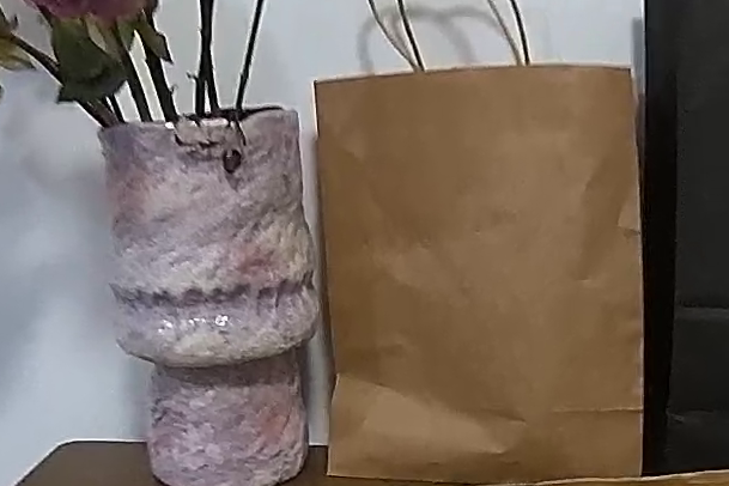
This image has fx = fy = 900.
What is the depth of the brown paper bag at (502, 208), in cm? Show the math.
Actual size ≈ 20.7 cm
Edges: (320, 215), (636, 204)
Size in the image = √((636 - 320)² + (215 - 204)²) = 316 px
Distance from the camera = focal length · actual size / size in the image = 900 · 20.7 / 316 = 59.0 cm
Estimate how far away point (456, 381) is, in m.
0.57
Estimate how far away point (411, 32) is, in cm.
57.9
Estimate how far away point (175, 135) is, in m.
0.49
